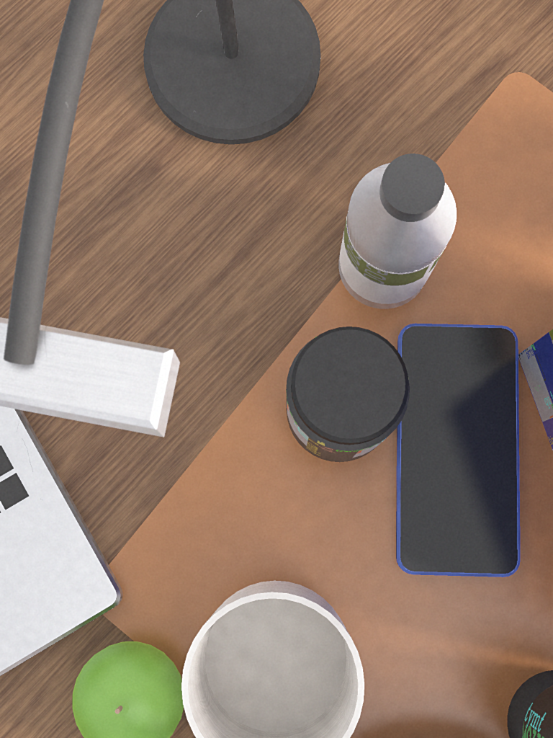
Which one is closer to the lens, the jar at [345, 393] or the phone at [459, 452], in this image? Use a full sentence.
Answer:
Out of the jar at [345, 393] and the phone at [459, 452], closest to the camera is the jar.
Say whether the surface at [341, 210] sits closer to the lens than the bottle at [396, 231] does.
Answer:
No.
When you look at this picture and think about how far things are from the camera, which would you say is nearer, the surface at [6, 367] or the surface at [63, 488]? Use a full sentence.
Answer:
In the depth comparison of the surface at [6, 367] and the surface at [63, 488], the closer one is the surface at [6, 367].
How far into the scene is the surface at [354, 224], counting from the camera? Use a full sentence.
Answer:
The distance from the camera to the surface at [354, 224] is 528 mm.
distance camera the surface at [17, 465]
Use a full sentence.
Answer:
The camera sees the surface at [17, 465] at a depth of 610 mm.
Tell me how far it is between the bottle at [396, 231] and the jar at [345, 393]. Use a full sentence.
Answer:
The jar at [345, 393] lies at a distance from the bottle at [396, 231] of about 85 mm.
